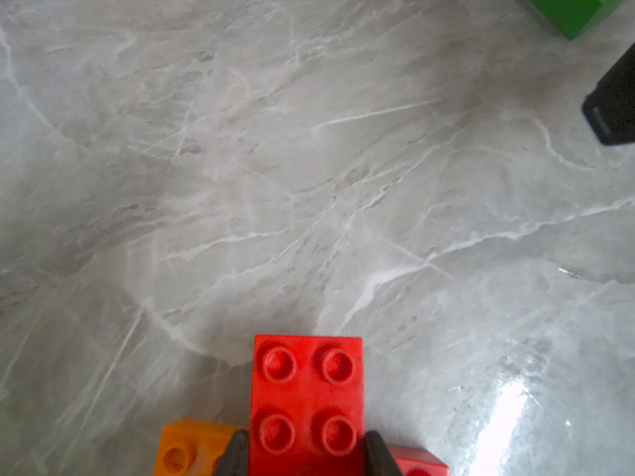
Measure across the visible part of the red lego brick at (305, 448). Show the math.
Physical span ≈ 3.0 cm
Edge pixels: (250, 448), (362, 448)
Span in the image = 362 − 250 = 112 px
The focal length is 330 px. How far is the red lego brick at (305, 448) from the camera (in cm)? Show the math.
Distance from the camera = focal length × physical span / span in the image = 330 × 3.0 / 112 = 8.8 cm
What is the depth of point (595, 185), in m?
0.15
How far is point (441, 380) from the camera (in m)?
0.13
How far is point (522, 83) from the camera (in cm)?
16.8
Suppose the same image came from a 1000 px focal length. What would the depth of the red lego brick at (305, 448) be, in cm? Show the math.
Distance from the camera = focal length × physical span / span in the image = 1000 × 3.0 / 112 = 26.8 cm
